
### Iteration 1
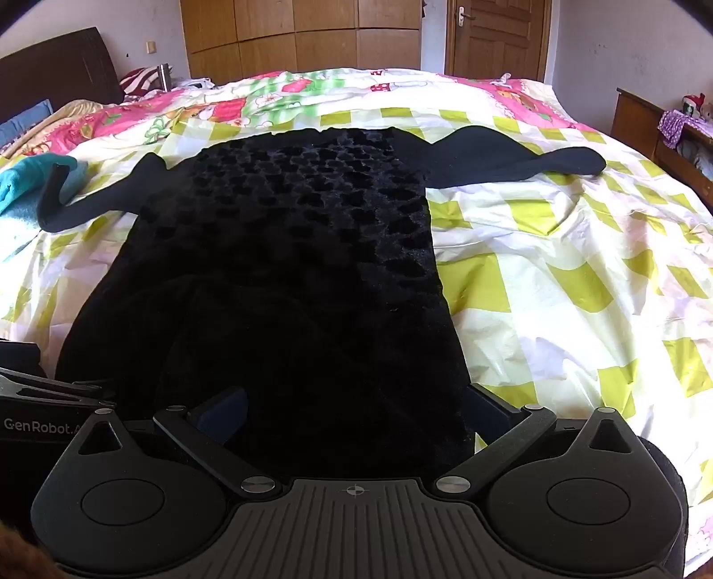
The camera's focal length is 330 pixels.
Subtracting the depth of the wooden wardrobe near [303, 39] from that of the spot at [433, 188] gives -131.3 centimeters.
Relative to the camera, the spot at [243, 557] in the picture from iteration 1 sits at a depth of 3.7 centimeters.

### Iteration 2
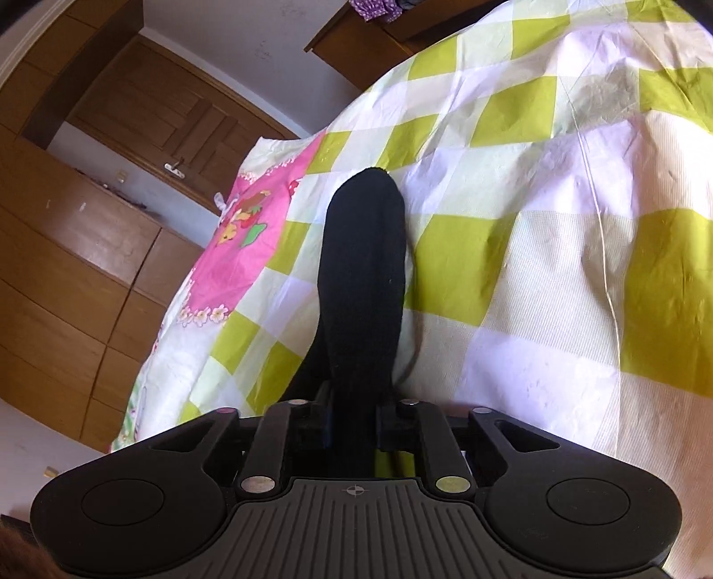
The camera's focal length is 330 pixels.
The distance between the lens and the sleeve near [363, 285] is 15.0 centimeters.
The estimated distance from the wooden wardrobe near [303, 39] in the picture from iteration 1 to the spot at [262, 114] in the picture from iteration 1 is 177.3 centimeters.
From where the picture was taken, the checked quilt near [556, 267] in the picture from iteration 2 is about 10.8 centimeters away.
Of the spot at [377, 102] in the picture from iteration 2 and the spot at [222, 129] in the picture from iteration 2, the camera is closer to the spot at [377, 102] in the picture from iteration 2.
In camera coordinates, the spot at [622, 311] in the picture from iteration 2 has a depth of 8.2 centimeters.
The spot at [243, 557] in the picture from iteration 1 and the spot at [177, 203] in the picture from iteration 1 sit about 40.0 centimeters from each other.
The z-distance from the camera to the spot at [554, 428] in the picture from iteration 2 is 8.3 centimeters.
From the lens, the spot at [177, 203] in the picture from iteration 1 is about 34.3 centimeters away.
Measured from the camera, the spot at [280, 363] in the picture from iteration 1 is 17.5 centimeters away.
